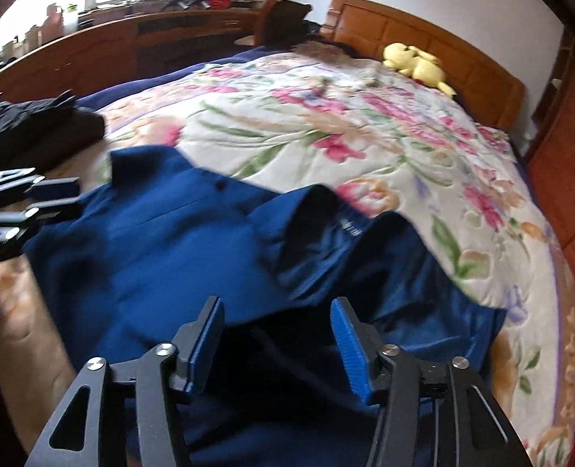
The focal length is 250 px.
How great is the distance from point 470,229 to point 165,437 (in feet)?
1.366

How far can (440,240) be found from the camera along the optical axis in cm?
28.0

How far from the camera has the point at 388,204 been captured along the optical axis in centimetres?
30.5

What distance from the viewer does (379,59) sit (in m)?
1.237

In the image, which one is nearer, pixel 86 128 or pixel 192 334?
pixel 192 334

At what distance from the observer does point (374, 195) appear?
0.311 m

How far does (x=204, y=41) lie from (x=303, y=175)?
1.389 m

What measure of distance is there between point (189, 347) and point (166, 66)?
4.714ft

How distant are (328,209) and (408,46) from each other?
1.646m

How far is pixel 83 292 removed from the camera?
0.160 meters

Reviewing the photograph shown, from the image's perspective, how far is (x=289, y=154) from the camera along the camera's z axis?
1.133ft

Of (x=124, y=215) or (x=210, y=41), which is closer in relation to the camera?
(x=124, y=215)

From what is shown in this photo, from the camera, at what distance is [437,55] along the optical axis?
3.462ft

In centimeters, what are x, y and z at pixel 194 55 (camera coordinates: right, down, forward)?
(-52.7, -103.6, 107.9)

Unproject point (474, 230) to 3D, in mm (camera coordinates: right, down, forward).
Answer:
(293, -6, 308)

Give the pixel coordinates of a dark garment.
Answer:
(39, 126)

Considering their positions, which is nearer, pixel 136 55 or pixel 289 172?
pixel 289 172

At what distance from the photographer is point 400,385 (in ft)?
0.179
